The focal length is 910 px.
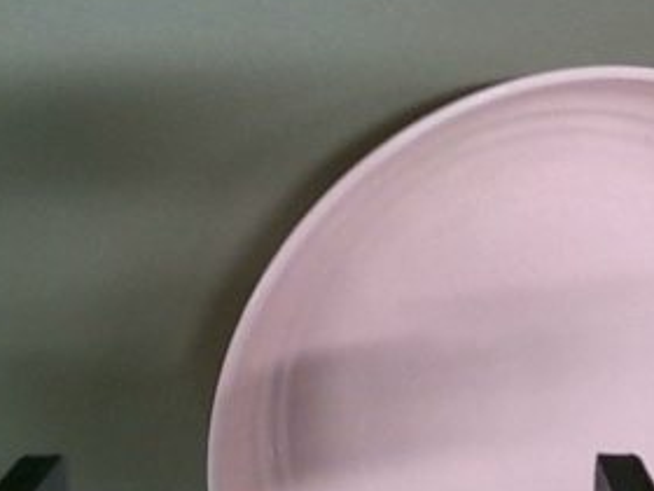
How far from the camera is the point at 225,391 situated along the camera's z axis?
22.1 centimetres

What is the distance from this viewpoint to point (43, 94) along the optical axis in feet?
0.722

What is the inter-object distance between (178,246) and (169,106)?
36 mm

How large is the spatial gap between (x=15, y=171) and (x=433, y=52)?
10.9 cm

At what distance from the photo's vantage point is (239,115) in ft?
0.754

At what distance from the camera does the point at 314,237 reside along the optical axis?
219 mm

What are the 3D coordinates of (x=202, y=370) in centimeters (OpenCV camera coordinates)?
(-3.3, 3.2, 24.9)

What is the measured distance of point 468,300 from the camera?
0.253m

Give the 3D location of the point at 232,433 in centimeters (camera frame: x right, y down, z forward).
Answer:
(-2.3, 4.5, 23.0)

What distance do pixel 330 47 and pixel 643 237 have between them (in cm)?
10.6

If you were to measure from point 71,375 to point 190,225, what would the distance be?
0.162ft

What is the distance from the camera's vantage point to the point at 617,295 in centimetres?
26.1

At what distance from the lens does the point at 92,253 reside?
9.21 inches

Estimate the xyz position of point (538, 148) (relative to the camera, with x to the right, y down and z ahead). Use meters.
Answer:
(0.057, -0.026, 0.240)

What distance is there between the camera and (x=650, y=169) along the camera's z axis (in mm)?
248

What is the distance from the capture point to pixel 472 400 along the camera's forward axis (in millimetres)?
262

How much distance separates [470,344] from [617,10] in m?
0.102

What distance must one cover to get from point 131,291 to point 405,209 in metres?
0.073
